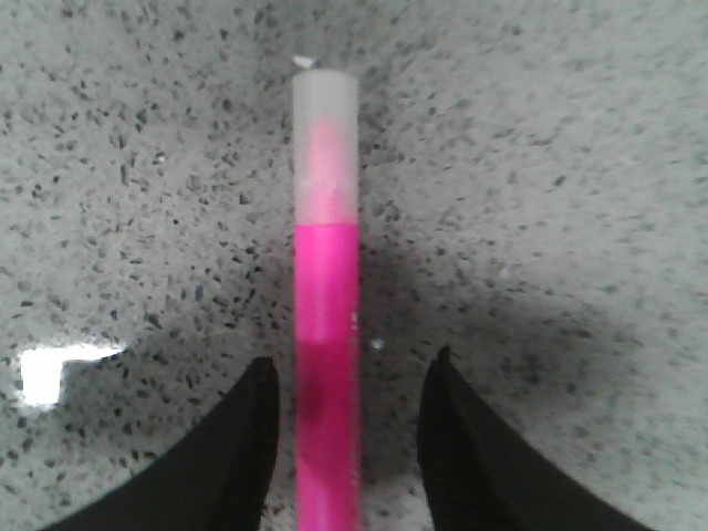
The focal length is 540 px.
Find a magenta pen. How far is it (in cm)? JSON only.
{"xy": [326, 333], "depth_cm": 11.7}
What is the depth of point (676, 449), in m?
0.155
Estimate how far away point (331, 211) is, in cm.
11.8
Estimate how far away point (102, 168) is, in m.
0.129
